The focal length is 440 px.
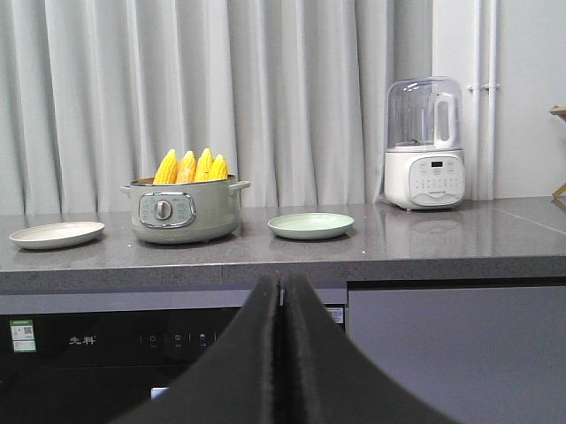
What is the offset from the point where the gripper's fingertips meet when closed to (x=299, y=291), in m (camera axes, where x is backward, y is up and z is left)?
(0.013, 0.007, -0.004)

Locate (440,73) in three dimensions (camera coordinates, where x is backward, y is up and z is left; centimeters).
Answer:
(-136.8, 38.5, -48.6)

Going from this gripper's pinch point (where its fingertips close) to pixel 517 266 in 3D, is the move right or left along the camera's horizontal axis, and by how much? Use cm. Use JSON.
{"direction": "right", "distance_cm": 40.9}

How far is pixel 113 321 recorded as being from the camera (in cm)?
83.7

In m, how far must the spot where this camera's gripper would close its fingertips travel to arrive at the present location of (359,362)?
0.044

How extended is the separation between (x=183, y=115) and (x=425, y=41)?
2.578 feet

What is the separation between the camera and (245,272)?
31.40 inches

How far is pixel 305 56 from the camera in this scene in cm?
134.3

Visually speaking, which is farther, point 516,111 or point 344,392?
point 516,111

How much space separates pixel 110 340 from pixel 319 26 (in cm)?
104.4

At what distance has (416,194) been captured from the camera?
119.1cm

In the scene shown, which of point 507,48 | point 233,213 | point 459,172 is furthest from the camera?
point 507,48

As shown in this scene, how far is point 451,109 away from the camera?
3.918 ft

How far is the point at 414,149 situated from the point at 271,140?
0.436 m

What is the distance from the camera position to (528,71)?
133.8cm

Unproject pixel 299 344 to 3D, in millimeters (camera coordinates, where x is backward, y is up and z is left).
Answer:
(-85, -28, -3)

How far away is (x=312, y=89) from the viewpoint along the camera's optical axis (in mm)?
1378

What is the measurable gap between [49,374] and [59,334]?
87mm

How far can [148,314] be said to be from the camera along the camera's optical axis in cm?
83.2

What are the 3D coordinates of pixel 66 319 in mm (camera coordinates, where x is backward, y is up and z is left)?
(-839, -228, 407)

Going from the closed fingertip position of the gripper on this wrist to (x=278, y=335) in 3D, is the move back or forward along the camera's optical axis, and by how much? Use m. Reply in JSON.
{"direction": "back", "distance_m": 0.018}

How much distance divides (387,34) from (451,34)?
19.1cm

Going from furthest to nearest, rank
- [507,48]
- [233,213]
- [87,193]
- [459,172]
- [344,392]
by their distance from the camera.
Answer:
[87,193]
[507,48]
[459,172]
[233,213]
[344,392]

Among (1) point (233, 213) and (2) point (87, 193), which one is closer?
(1) point (233, 213)

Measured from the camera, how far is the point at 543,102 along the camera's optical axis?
4.427ft

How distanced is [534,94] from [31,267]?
1405 millimetres

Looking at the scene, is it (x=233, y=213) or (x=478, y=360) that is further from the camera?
(x=233, y=213)
